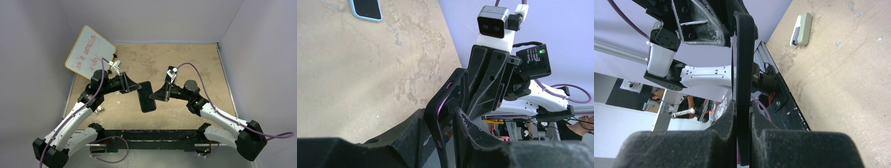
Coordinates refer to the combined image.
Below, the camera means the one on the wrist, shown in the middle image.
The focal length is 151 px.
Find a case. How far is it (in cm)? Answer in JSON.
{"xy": [431, 107], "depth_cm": 13.5}
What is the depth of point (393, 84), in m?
0.42
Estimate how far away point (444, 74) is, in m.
0.65
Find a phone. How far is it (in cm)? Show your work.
Location: (366, 7)
Edge pixels: (351, 10), (381, 10)
Span in pixels = 381 - 351 = 30 px
Real span ≈ 7.6 cm
Depth = focal length · real span / span in pixels = 151 · 7.6 / 30 = 38.3 cm
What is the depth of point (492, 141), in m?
0.07
